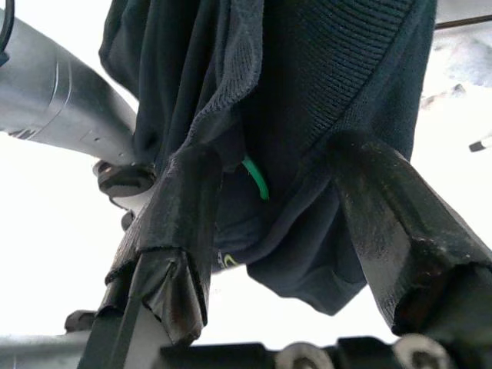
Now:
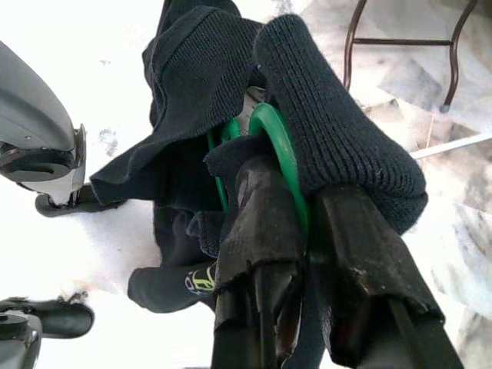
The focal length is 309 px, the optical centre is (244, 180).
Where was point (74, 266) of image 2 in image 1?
hidden
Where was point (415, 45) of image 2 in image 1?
out of view
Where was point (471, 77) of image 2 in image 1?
out of view
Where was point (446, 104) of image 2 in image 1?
out of view
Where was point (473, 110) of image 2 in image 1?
out of view
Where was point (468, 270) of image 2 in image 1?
out of view
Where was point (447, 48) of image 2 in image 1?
out of view
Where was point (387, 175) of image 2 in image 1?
on the gripper
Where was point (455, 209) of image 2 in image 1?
out of view
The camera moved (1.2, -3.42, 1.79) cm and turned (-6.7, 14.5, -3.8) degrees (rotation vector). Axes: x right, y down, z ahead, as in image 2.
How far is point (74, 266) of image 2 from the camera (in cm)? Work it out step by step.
In image 1: hidden, so can't triangulate
Depth by eye ≈ 65.7 cm
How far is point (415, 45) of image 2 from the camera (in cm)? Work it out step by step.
In image 1: out of view, so can't triangulate
Depth by eye ≈ 108.8 cm
